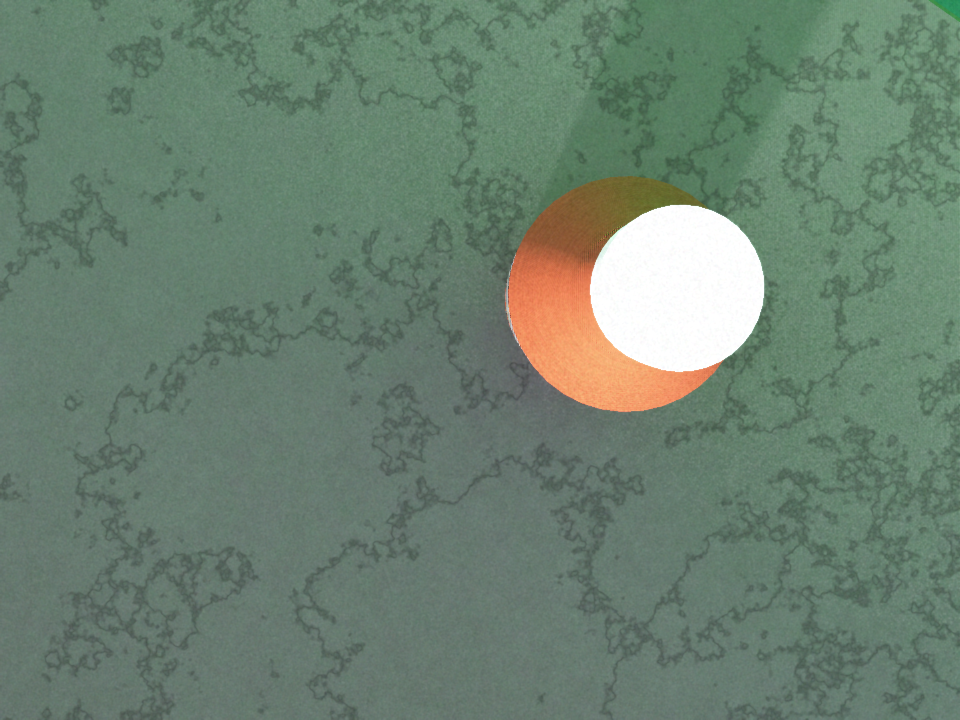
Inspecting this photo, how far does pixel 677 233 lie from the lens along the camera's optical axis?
0.224 m

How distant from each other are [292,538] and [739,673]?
17.2 centimetres

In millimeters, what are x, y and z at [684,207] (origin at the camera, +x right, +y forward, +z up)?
(37, 224, 27)

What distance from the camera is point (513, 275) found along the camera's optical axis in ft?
1.037

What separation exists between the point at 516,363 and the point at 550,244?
0.527 feet

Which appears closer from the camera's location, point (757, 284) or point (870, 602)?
point (757, 284)

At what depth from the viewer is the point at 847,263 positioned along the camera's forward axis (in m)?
0.454

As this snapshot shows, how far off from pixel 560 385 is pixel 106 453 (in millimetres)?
216

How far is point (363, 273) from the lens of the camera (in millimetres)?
456

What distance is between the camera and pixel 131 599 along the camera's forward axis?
46.2 centimetres

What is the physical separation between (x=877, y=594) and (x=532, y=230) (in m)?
0.229

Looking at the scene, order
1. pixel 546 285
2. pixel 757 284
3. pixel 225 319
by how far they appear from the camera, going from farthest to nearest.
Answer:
1. pixel 225 319
2. pixel 546 285
3. pixel 757 284

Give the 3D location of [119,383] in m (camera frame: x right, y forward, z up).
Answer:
(-0.133, 0.459, -0.009)

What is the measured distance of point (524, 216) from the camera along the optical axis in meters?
0.455

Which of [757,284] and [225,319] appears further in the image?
[225,319]

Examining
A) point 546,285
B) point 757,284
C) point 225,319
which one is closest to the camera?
point 757,284

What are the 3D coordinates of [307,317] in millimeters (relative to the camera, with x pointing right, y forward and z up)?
(-63, 457, 16)

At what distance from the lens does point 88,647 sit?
1.520 ft

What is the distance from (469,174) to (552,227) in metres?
0.155

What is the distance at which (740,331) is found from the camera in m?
0.225

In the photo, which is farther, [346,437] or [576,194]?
[346,437]

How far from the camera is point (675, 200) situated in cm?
30.2
